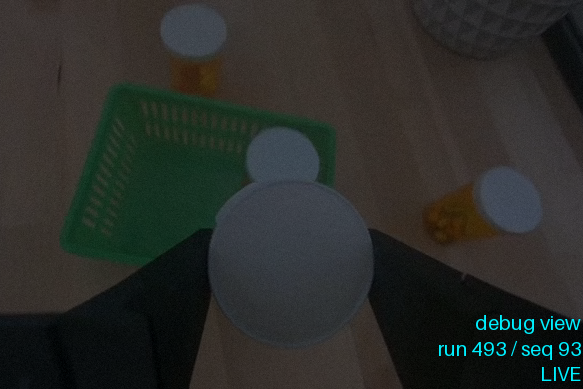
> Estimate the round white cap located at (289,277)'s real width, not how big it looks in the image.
~43mm
